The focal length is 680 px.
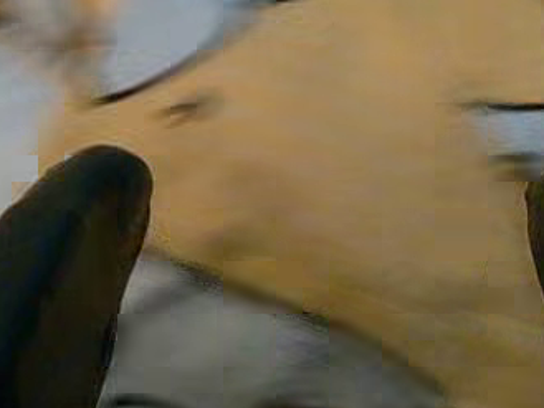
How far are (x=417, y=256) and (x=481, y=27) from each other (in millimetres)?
194

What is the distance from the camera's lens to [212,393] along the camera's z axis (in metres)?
0.34

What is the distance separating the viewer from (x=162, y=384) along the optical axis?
33.8cm

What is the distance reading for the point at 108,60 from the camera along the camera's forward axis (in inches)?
14.36

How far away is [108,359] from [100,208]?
24 mm

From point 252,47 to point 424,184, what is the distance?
0.392 ft

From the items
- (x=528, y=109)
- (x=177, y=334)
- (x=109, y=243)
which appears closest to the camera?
(x=109, y=243)

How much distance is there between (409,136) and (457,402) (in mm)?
142

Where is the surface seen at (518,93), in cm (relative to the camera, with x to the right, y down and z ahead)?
(15.1, -6.8, 40.9)

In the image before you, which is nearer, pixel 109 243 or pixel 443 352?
pixel 109 243

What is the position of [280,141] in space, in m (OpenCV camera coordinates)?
(0.004, -0.032, 0.342)

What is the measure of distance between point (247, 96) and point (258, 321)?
4.48 inches

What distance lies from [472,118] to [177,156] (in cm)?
15.9

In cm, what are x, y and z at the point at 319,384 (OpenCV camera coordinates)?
(2.5, 9.1, 35.6)

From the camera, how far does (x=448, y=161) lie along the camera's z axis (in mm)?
351

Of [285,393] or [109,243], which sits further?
[285,393]

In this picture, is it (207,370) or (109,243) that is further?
(207,370)

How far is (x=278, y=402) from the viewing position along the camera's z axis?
35.4 centimetres

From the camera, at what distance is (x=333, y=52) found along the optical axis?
1.232ft

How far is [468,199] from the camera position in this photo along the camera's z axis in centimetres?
35.0

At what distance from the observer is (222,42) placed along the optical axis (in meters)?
0.37

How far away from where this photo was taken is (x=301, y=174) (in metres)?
0.34

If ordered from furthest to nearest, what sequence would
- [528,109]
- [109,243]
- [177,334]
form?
[528,109], [177,334], [109,243]
